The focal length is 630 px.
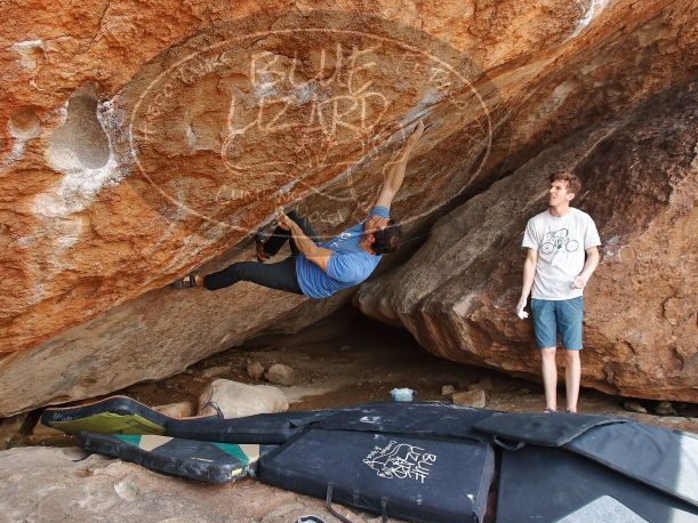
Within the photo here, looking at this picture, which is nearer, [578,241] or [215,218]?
[215,218]

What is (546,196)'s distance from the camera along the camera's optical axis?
4.25m

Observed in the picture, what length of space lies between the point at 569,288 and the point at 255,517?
6.92 ft

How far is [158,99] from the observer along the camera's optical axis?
7.69 feet

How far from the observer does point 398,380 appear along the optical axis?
5114mm

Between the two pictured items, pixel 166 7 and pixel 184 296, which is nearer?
pixel 166 7

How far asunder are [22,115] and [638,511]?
8.58 ft

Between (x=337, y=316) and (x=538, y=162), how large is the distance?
264 cm

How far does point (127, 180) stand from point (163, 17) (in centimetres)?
72

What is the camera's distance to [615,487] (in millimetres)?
2426

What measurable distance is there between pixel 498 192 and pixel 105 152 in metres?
3.04

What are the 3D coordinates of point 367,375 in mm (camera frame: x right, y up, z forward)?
(151, -962, 5338)

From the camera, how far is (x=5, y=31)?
1.93 m

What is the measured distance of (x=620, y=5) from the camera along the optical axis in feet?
10.7

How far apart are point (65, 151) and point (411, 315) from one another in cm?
277

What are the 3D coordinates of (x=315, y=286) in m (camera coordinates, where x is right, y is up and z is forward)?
(-0.18, -0.14, 3.44)

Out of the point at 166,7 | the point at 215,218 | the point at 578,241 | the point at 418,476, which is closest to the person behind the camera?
the point at 166,7

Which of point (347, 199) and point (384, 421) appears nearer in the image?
point (384, 421)

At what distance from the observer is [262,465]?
8.95 ft

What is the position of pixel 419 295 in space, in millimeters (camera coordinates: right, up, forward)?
(495, -237, 4455)

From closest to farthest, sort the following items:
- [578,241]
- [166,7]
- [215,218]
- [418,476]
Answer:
[166,7], [418,476], [215,218], [578,241]

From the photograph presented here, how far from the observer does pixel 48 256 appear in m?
2.61

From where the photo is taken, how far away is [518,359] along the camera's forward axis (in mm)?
4076
